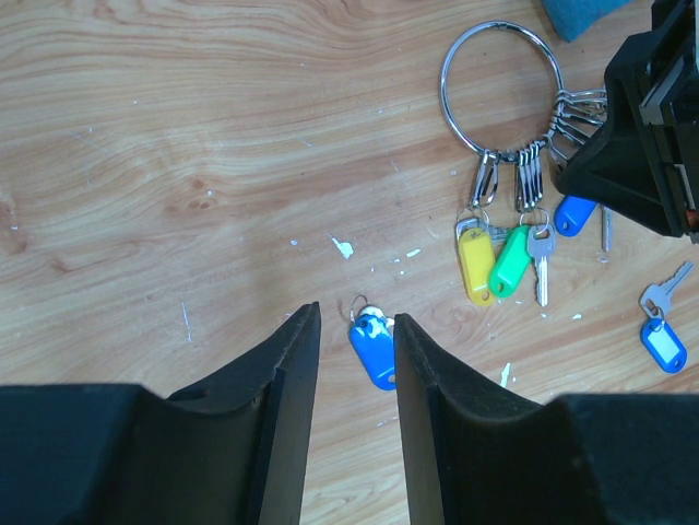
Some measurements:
Moving the blue-tagged key at (659, 338) only sideways to close the gap with the blue key at (369, 336), does it go right or left?
A: left
B: right
A
From the camera's view, which side of the green key at (513, 263) should you push, right or left, to slide it away from the blue-tagged key at (659, 338)?
A: right
B: left
A
When swapping the green key at (513, 263) and the blue key at (369, 336), which object travels toward the left of the frame: the green key at (513, 263) or the blue key at (369, 336)?
A: the green key
B: the blue key
A
